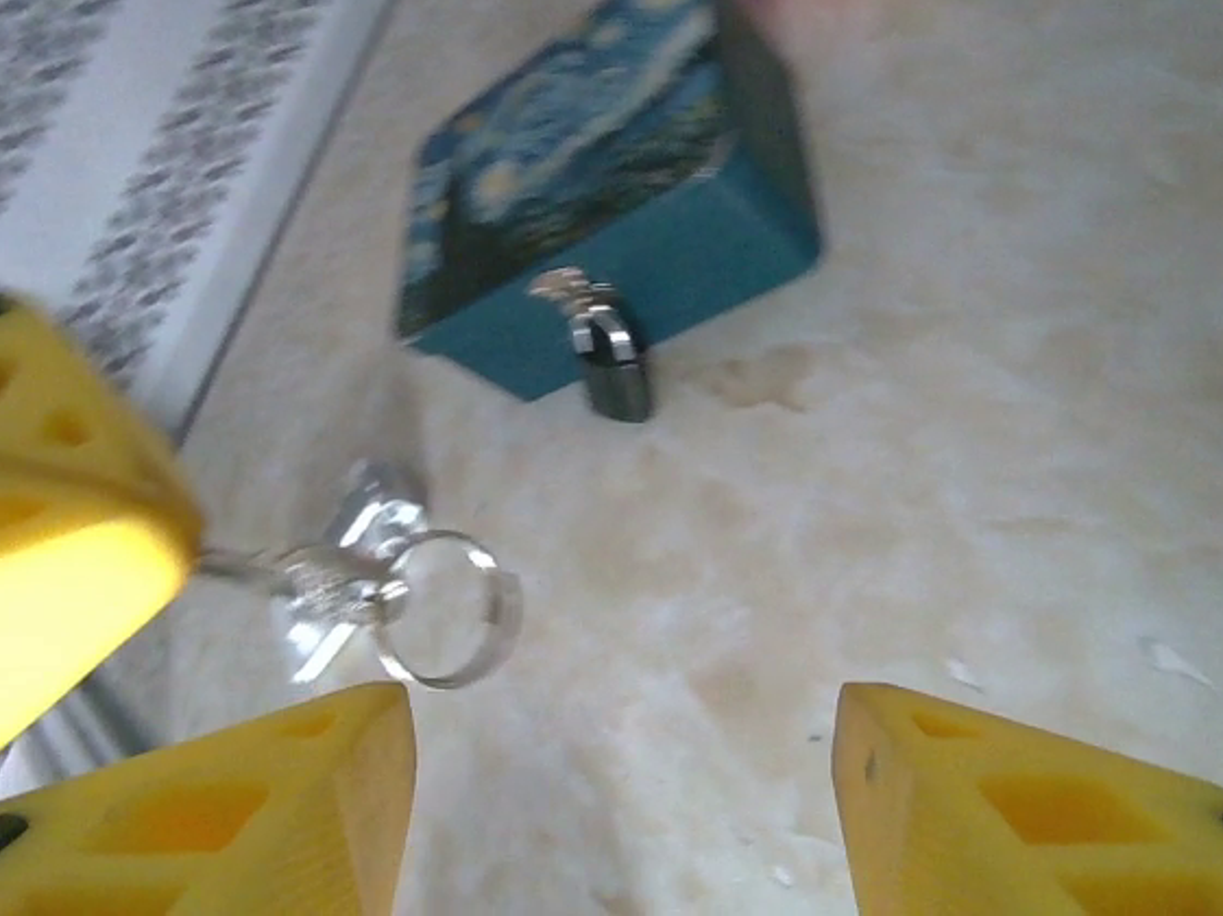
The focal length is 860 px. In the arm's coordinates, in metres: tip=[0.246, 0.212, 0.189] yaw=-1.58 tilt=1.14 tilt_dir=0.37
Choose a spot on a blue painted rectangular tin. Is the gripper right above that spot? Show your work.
Blue painted rectangular tin: pixel (620, 175)
Where the gripper would land: (1075, 833)
Offset right in the image ≈ -0.077 m
Offset up in the image ≈ 0.214 m
Image right, in the arm's axes = (cos(yaw), sin(yaw)) = (cos(-1.58), sin(-1.58)) = (-0.009, -1.000)
Image up, in the arm's axes = (-sin(yaw), cos(yaw)) = (1.000, -0.009)
Move = offset right × image right + offset up × image up = -0.077 × (-0.009, -1.000) + 0.214 × (1.000, -0.009) = (0.215, 0.075) m
Goal = tip + move = (0.246, 0.212) + (0.215, 0.075) = (0.461, 0.287) m
Length of the move = √(0.215² + 0.075²) = 0.228 m
Lined up (within 0.02 m)? 0.228 ≥ 0.02, so no
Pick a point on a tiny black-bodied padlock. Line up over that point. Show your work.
Tiny black-bodied padlock: pixel (615, 371)
Where the gripper would land: (1075, 833)
Offset right in the image ≈ -0.120 m
Offset up in the image ≈ 0.173 m
Image right, in the arm's axes = (cos(yaw), sin(yaw)) = (cos(-1.58), sin(-1.58)) = (-0.009, -1.000)
Image up, in the arm's axes = (-sin(yaw), cos(yaw)) = (1.000, -0.009)
Move = offset right × image right + offset up × image up = -0.120 × (-0.009, -1.000) + 0.173 × (1.000, -0.009) = (0.174, 0.118) m
Goal = tip + move = (0.246, 0.212) + (0.174, 0.118) = (0.420, 0.330) m
Length of the move = √(0.174² + 0.118²) = 0.210 m
Lined up before the move (within 0.02 m)? 0.210 ≥ 0.02, so no
